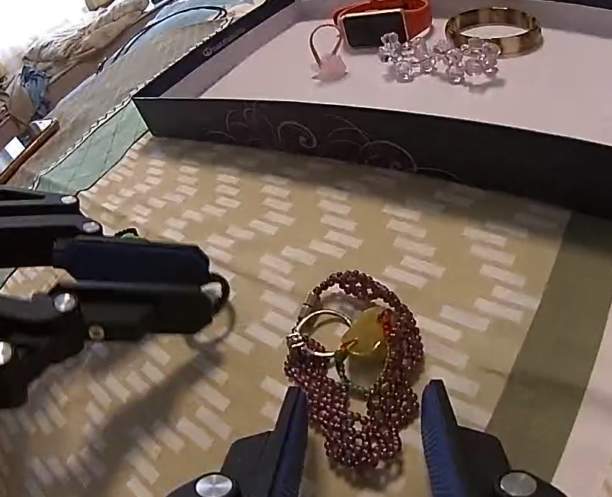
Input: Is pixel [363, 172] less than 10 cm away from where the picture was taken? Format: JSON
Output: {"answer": false}
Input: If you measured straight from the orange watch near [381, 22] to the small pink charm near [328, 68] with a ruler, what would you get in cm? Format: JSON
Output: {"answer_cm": 4.8}
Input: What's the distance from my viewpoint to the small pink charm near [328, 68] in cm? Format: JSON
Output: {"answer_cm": 27.4}
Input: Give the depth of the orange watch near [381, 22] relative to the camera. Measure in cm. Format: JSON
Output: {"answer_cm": 27.4}
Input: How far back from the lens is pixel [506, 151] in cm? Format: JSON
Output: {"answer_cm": 15.3}
